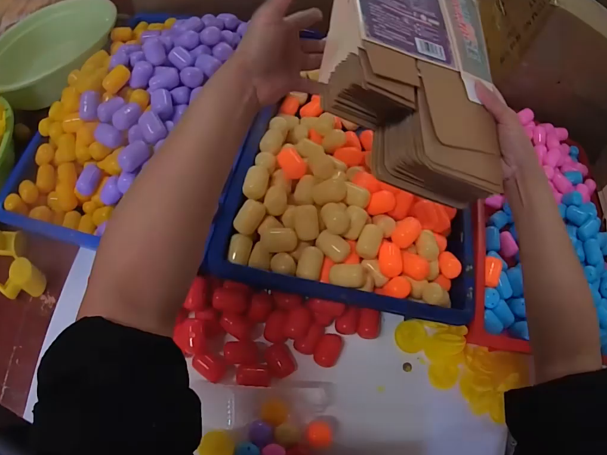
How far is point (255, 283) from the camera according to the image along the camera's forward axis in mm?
469

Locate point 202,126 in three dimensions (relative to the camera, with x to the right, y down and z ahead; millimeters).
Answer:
(-78, -78, 269)

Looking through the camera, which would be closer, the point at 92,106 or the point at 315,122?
the point at 92,106

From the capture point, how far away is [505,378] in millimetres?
477

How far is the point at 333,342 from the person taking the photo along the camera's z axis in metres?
0.477

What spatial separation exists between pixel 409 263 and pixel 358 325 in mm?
113

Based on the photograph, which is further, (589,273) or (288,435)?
(589,273)

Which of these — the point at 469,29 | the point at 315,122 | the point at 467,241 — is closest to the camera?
the point at 469,29

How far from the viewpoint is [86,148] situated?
0.490 m

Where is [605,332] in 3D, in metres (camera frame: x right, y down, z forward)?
(0.520, 0.176, 0.454)

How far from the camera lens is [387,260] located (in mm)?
476

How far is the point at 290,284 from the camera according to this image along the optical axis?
47.2cm

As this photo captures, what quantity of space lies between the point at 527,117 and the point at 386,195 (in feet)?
1.504

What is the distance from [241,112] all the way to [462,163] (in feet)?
0.666

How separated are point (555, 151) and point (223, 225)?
678mm

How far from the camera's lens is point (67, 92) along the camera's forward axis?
1.662ft

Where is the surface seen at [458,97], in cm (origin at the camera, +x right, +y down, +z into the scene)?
(15.0, -13.0, 32.2)

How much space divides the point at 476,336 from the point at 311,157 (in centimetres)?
36.1

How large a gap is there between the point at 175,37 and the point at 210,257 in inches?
15.02

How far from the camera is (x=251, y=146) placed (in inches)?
21.40

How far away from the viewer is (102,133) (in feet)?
1.557

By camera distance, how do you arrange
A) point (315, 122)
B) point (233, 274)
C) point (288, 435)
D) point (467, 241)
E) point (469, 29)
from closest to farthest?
1. point (469, 29)
2. point (288, 435)
3. point (233, 274)
4. point (467, 241)
5. point (315, 122)
